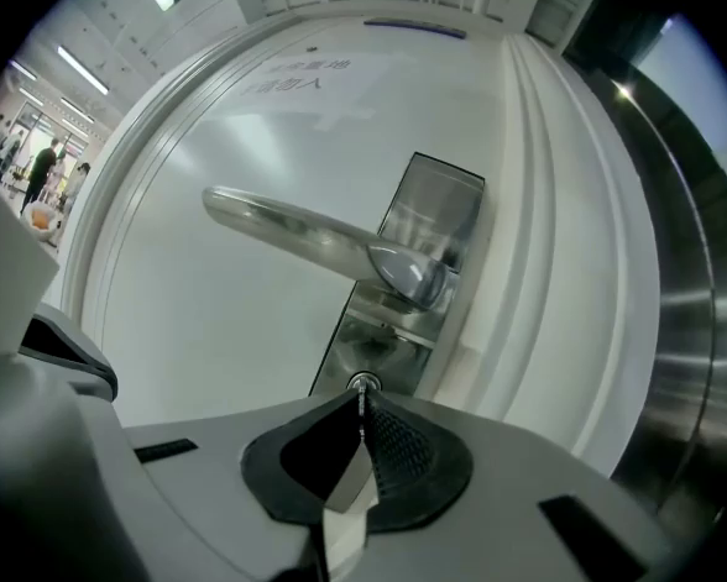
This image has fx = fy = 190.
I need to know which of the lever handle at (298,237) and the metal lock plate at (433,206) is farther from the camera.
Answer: The metal lock plate
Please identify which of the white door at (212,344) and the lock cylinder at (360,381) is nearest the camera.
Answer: The lock cylinder
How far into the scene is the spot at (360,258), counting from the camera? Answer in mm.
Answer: 70 mm
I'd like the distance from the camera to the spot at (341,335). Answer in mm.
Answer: 122 mm
